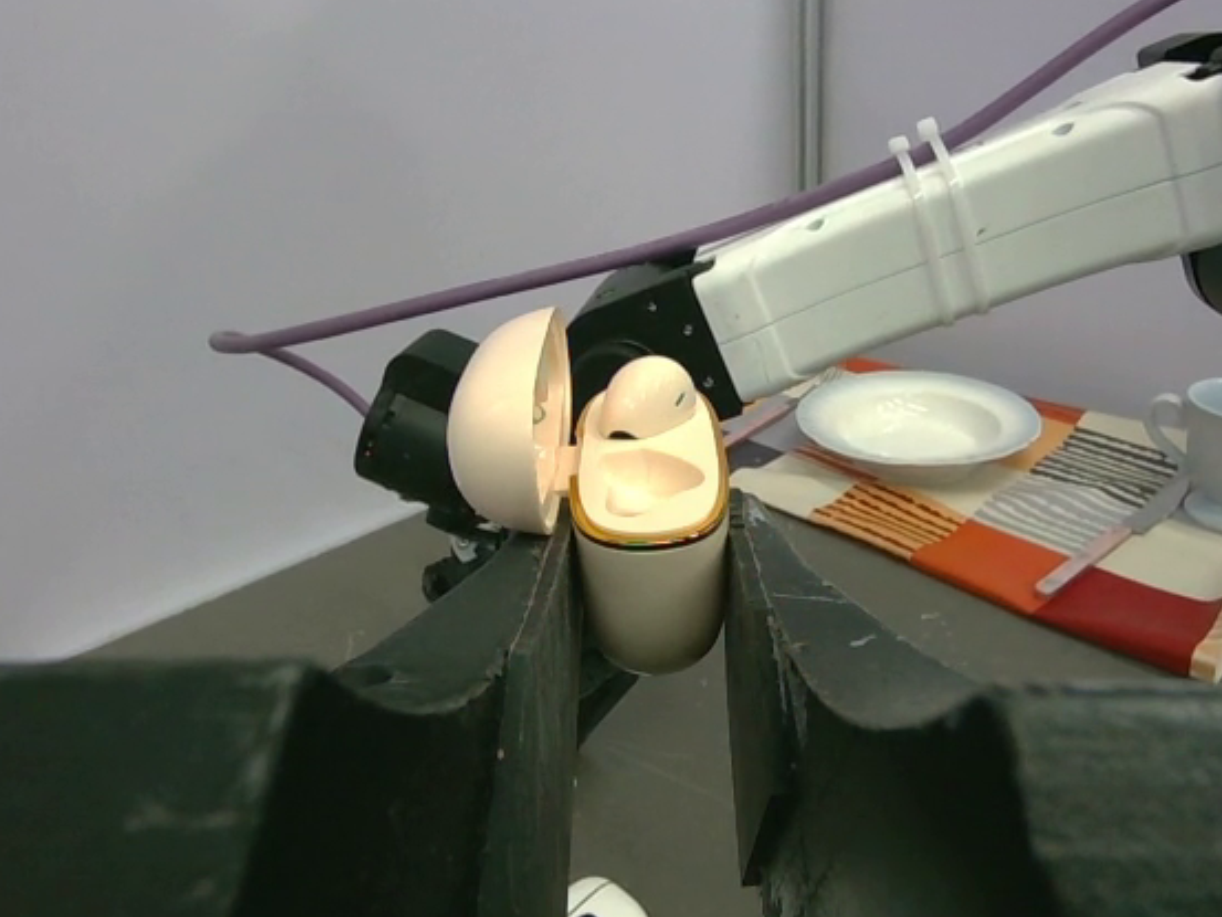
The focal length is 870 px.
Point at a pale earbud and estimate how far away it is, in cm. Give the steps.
Location: (650, 396)
Edges: (604, 397), (697, 397)
Apparent size = 697 − 604 = 93 px
Physical size ≈ 1.5 cm
Distance = focal length × physical size ÷ apparent size = 870 × 1.5 ÷ 93 = 14.0 cm
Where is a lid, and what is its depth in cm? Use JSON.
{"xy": [509, 418], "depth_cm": 11.1}
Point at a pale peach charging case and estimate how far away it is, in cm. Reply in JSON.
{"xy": [646, 496], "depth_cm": 11.9}
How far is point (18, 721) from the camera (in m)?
0.03
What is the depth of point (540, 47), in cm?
75.2
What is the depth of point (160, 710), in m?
0.03
